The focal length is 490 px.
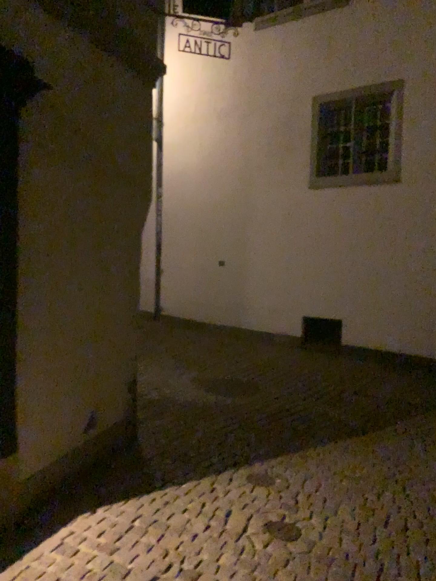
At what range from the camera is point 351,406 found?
15.7ft

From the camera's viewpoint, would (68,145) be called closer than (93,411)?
Yes

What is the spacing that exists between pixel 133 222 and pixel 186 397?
76.5 inches

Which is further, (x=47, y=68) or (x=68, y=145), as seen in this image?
(x=68, y=145)

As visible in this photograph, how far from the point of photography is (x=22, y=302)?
2631 mm

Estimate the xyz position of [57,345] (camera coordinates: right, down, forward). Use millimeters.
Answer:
(-955, 362, 2914)

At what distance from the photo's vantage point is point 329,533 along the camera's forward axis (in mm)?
2680

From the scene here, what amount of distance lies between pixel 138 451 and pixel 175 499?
705mm

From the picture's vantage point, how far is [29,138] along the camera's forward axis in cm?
264

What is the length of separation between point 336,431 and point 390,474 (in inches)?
31.1

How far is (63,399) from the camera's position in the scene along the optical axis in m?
2.99

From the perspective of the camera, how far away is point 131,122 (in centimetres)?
356

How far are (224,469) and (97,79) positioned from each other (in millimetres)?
2736

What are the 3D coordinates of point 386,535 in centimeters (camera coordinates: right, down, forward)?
(93, 139, 270)

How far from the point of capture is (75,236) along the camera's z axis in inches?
119

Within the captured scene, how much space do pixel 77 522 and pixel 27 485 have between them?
355 mm

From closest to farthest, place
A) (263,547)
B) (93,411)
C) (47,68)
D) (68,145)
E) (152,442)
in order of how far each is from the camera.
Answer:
(263,547) < (47,68) < (68,145) < (93,411) < (152,442)

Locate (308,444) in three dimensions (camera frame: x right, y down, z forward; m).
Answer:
(0.72, 1.27, 3.87)

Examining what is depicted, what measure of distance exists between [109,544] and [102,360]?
4.13ft

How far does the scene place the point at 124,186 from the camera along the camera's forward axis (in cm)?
356

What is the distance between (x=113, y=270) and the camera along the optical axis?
138 inches

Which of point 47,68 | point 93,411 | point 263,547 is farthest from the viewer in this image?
point 93,411
